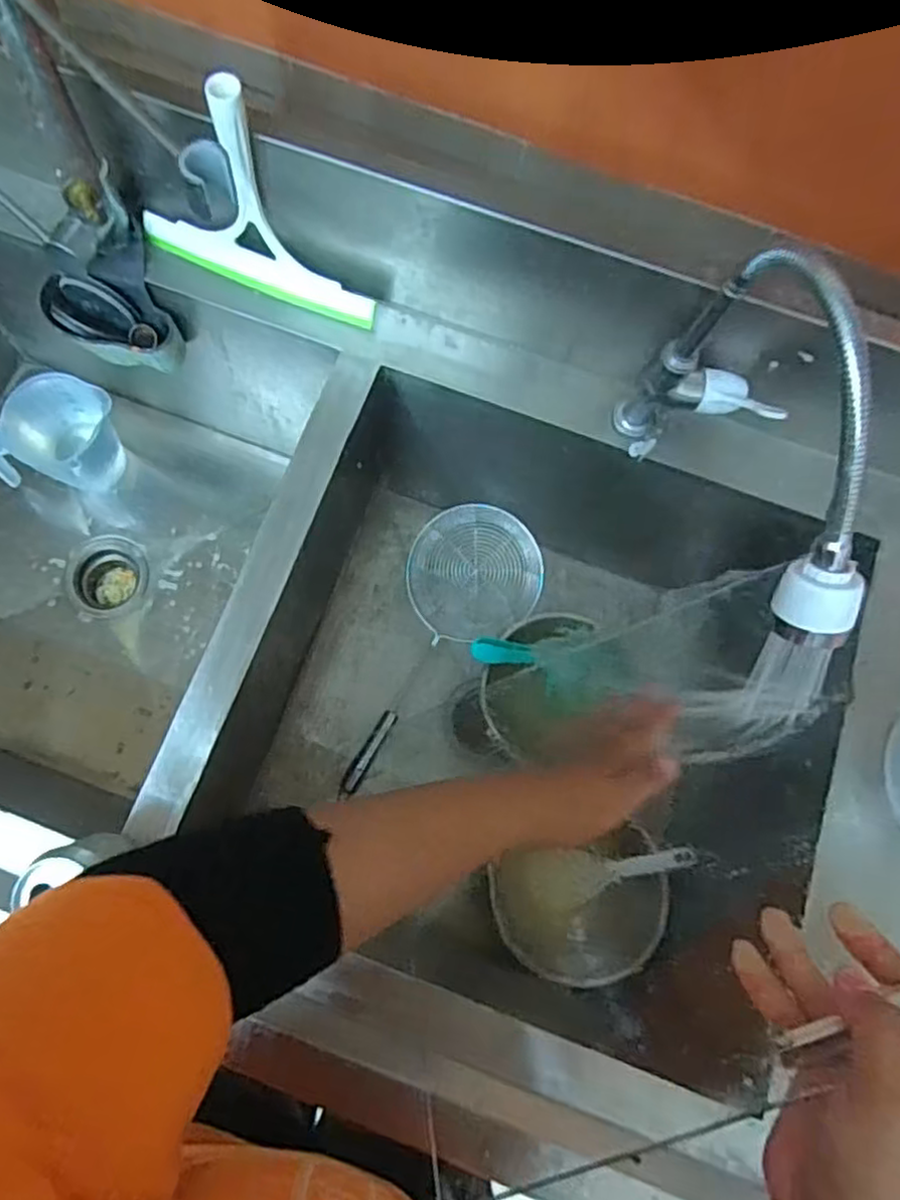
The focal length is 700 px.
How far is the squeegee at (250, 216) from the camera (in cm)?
61.2
